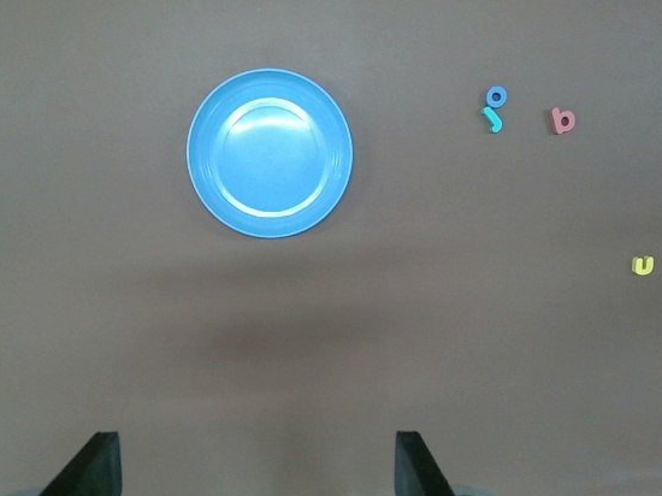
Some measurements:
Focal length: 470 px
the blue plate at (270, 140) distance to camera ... 569 millimetres
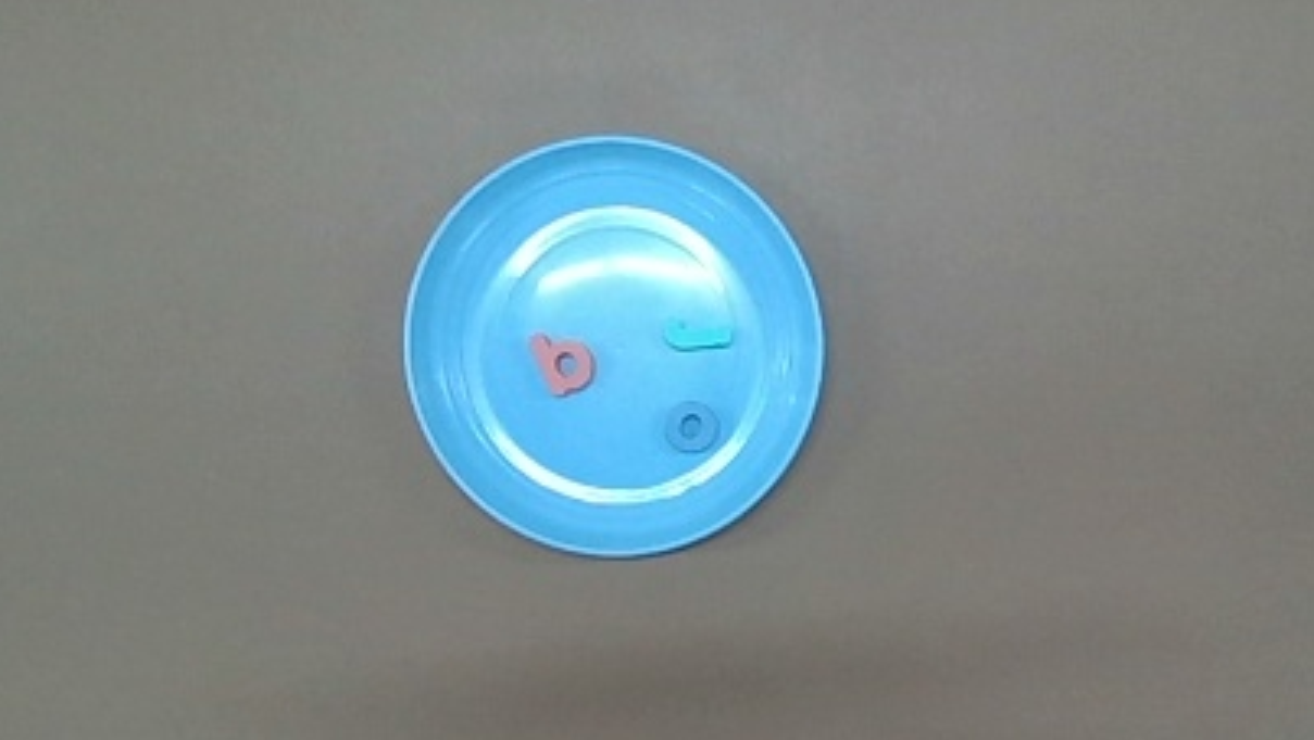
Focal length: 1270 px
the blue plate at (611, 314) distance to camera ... 613 millimetres
